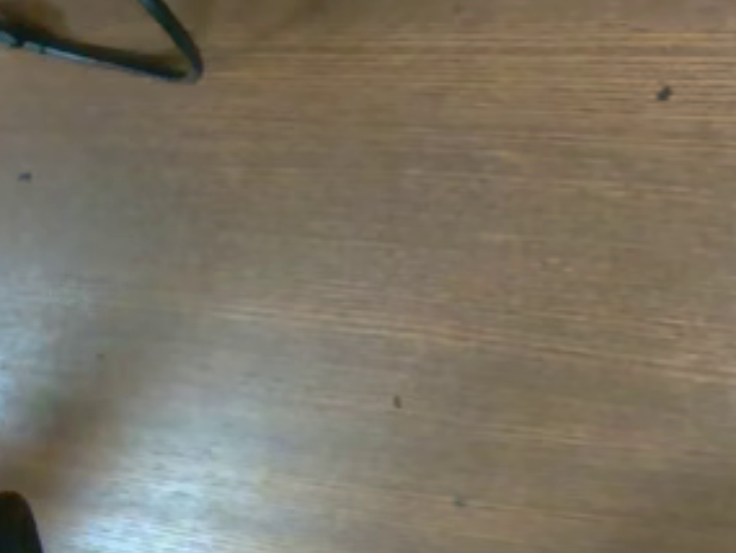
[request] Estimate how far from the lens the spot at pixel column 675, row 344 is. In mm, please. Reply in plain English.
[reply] Maybe 274 mm.
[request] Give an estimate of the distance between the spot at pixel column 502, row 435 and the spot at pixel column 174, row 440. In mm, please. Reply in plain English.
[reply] Approximately 140 mm.
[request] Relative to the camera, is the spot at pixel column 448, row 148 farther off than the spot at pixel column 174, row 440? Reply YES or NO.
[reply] NO
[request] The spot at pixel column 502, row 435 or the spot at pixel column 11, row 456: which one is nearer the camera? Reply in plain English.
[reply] The spot at pixel column 502, row 435, by the look of it.
